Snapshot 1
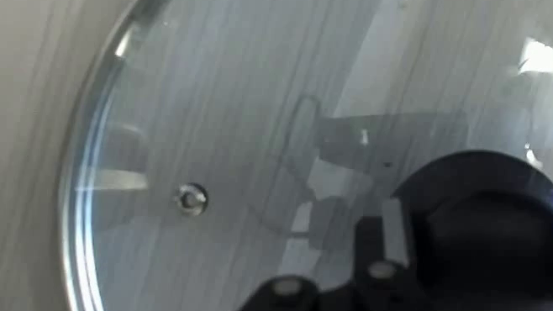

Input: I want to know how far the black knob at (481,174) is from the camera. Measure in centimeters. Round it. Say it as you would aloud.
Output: Sixteen centimetres.
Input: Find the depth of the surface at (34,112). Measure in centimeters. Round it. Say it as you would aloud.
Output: Twenty-one centimetres.
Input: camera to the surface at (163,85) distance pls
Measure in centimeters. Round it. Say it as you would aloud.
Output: Twenty-one centimetres.
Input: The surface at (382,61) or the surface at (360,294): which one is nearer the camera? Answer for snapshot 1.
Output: The surface at (360,294).
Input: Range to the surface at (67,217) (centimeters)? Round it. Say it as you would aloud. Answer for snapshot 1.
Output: Twenty-one centimetres.
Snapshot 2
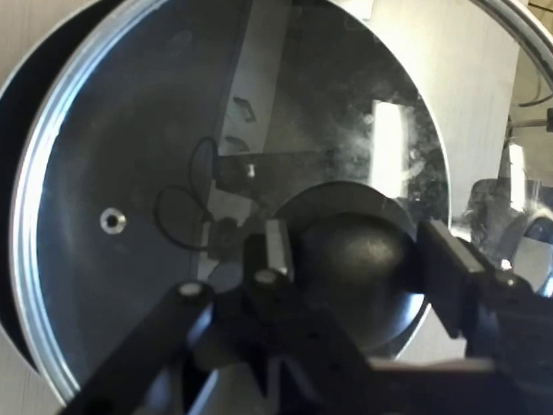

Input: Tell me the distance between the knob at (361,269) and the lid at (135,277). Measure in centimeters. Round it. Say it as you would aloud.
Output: Ten centimetres.
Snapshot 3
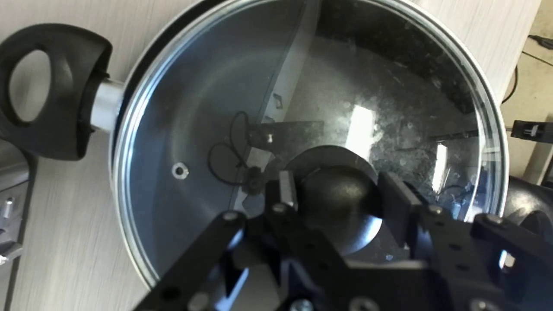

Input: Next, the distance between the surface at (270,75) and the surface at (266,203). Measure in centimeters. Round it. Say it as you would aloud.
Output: Ten centimetres.
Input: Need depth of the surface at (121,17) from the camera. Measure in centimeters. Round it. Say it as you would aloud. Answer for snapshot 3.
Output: Twenty-eight centimetres.
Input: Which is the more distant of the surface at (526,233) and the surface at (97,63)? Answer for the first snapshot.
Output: The surface at (97,63).
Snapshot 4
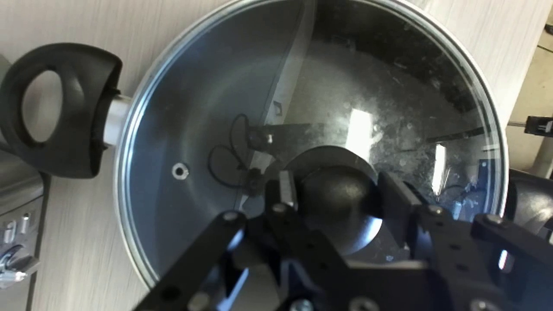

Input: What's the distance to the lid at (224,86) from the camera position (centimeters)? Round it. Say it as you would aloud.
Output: Twenty centimetres.
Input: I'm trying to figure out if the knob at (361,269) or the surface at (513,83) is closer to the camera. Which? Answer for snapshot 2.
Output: The knob at (361,269).
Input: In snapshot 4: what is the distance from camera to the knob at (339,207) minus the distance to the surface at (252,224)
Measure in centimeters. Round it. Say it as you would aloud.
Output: Three centimetres.
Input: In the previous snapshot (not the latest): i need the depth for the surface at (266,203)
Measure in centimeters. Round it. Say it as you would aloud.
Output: Thirteen centimetres.
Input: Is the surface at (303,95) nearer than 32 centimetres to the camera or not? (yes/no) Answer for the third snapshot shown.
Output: Yes.
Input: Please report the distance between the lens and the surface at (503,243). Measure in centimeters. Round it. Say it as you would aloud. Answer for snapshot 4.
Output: Eleven centimetres.
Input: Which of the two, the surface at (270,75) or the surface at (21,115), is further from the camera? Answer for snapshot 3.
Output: The surface at (21,115).
